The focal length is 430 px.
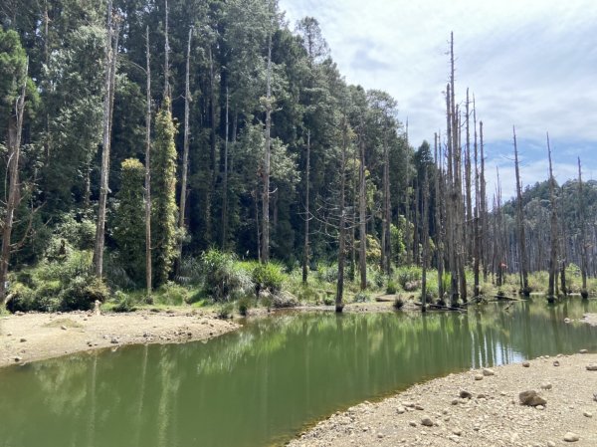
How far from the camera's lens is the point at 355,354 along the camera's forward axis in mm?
12836

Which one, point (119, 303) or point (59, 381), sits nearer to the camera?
point (59, 381)

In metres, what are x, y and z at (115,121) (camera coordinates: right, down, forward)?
(-12.80, -7.12, 30.16)

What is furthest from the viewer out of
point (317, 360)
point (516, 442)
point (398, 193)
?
point (398, 193)

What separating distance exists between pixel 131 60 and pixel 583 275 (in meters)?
36.6

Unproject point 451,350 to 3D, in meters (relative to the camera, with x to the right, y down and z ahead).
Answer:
(4.74, 3.95, 13.34)

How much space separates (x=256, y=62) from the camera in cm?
3659

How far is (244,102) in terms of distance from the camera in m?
35.4

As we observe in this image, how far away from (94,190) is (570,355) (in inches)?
1101

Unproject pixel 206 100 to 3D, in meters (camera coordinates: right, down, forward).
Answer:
(-7.89, -10.58, 36.88)

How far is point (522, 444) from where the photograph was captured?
18.2 feet

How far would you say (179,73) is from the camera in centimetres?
3456

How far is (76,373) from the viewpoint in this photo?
10.2m

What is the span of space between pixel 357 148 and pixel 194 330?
2677 centimetres

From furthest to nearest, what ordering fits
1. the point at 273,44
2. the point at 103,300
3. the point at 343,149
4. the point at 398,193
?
the point at 398,193
the point at 273,44
the point at 343,149
the point at 103,300

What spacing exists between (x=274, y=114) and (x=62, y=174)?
20.2 meters

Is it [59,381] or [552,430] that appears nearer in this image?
[552,430]

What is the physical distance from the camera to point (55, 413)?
25.3ft

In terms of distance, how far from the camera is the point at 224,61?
37812 mm

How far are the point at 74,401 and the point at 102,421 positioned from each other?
1427 millimetres

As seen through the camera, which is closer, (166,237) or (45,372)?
(45,372)

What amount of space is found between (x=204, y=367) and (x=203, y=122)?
2909 cm

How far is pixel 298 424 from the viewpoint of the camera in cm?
718
